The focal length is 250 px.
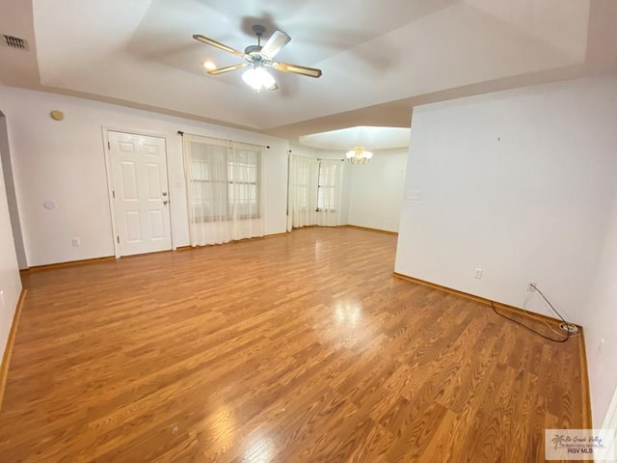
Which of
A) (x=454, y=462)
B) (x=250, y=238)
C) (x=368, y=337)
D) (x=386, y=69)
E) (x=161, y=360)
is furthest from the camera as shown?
(x=250, y=238)

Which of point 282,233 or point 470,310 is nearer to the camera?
point 470,310

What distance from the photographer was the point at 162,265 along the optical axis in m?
3.91

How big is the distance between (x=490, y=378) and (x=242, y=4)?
11.7 feet

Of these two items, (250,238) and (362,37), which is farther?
(250,238)

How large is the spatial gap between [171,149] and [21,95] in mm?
1786

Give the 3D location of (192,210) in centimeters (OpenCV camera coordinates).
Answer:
(-225, -40, 489)

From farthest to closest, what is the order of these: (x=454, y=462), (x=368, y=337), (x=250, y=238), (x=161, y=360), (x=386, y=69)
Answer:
1. (x=250, y=238)
2. (x=386, y=69)
3. (x=368, y=337)
4. (x=161, y=360)
5. (x=454, y=462)

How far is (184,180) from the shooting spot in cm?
472

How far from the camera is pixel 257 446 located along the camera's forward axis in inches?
50.7

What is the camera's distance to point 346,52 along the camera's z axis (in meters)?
2.68

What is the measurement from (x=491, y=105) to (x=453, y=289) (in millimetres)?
2213

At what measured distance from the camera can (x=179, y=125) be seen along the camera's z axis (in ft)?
14.8

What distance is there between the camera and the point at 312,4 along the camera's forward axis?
6.84 feet

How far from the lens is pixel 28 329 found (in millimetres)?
2172

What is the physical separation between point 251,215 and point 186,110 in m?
2.47

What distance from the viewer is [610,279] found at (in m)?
1.82

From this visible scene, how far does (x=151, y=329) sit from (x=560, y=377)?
3.26 m

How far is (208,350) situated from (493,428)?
6.33 feet

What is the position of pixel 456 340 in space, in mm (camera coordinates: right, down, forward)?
(1320, 976, 2250)

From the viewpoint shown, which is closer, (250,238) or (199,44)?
(199,44)

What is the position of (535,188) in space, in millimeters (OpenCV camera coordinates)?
(2359, -446, 2621)

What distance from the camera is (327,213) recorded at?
8125mm
